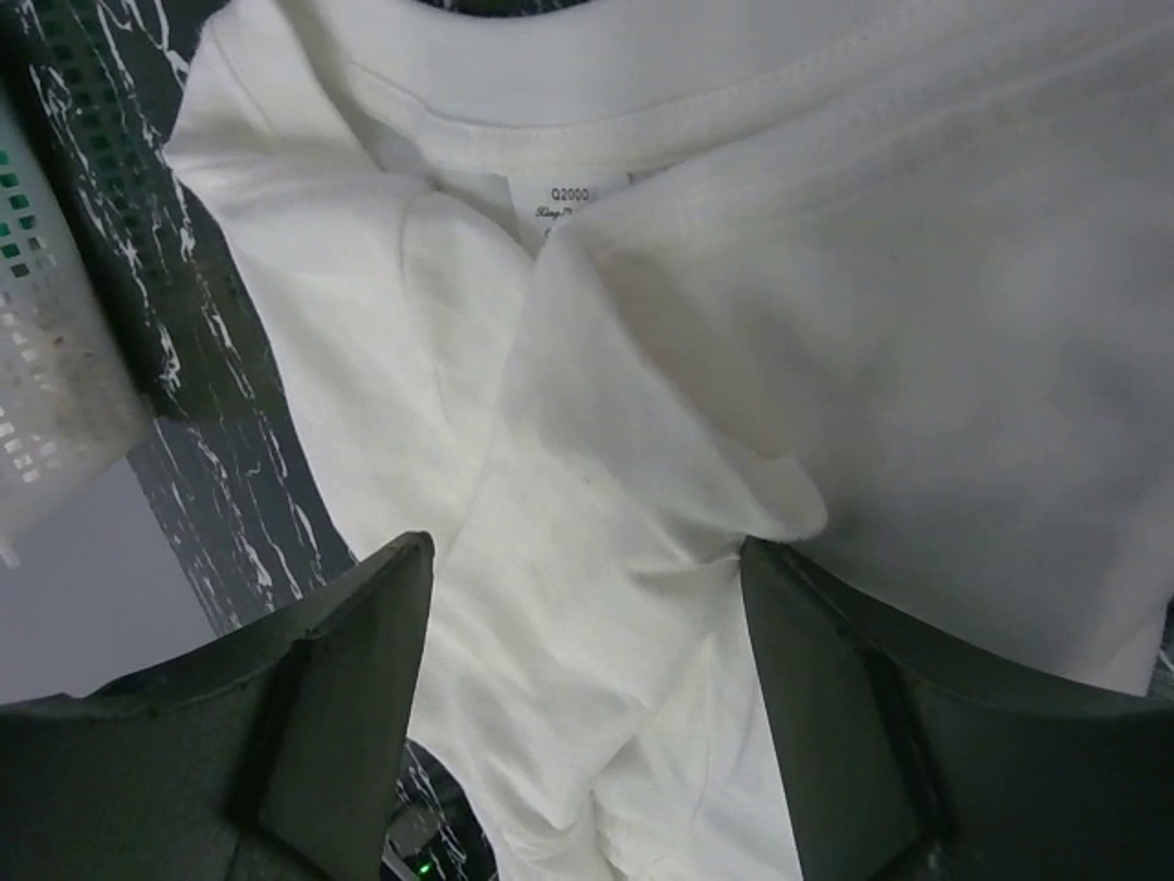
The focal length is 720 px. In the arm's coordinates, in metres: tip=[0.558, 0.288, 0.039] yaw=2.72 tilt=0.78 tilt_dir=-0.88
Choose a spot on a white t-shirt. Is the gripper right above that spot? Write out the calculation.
White t-shirt: at (850, 311)
Where the gripper would land: (621, 516)
Offset right in the picture ~ 0.038 m
Offset up in the picture ~ 0.053 m
Picture right, in the arm's axes = (cos(yaw), sin(yaw)) = (cos(2.72), sin(2.72)) = (-0.912, 0.409)
Picture up, in the arm's axes = (-sin(yaw), cos(yaw)) = (-0.409, -0.912)
Move = offset right * picture right + offset up * picture up = 0.038 * (-0.912, 0.409) + 0.053 * (-0.409, -0.912) = (-0.056, -0.033) m
New position = tip + move = (0.558, 0.288) + (-0.056, -0.033) = (0.502, 0.255) m
Distance to move = sqrt((-0.056)**2 + (-0.033)**2) = 0.065 m
Lined up (within 0.02 m)? 0.065 >= 0.02, so no
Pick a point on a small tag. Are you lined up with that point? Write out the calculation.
Small tag: at (547, 200)
Where the gripper would land: (621, 516)
Offset right in the picture ~ -0.027 m
Offset up in the picture ~ 0.061 m
Picture right, in the arm's axes = (cos(yaw), sin(yaw)) = (cos(2.72), sin(2.72)) = (-0.912, 0.409)
Picture up, in the arm's axes = (-sin(yaw), cos(yaw)) = (-0.409, -0.912)
Move = offset right * picture right + offset up * picture up = -0.027 * (-0.912, 0.409) + 0.061 * (-0.409, -0.912) = (0.000, -0.067) m
New position = tip + move = (0.558, 0.288) + (0.000, -0.067) = (0.558, 0.221) m
Distance to move = sqrt(0.000**2 + (-0.067)**2) = 0.067 m
Lined up (within 0.02 m)? 0.067 >= 0.02, so no
